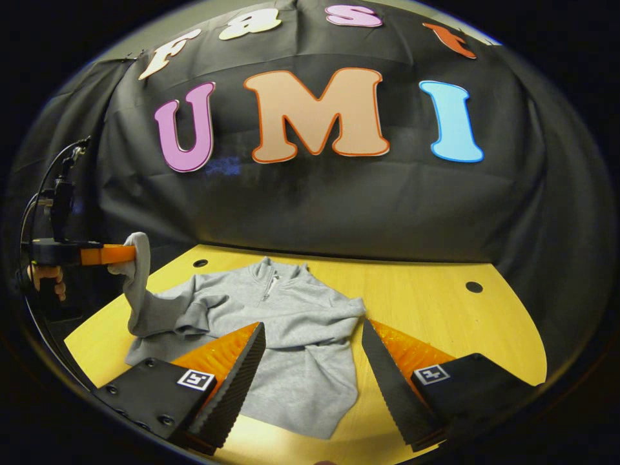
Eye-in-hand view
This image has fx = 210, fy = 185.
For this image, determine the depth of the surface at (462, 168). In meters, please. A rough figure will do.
0.44 meters
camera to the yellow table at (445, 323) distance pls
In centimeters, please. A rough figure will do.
34 centimeters
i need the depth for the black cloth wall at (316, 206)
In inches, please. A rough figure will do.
23 inches
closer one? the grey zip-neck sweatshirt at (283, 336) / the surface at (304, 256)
the grey zip-neck sweatshirt at (283, 336)
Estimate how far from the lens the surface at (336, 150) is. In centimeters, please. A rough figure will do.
51 centimeters
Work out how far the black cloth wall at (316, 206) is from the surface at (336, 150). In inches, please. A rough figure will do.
7 inches
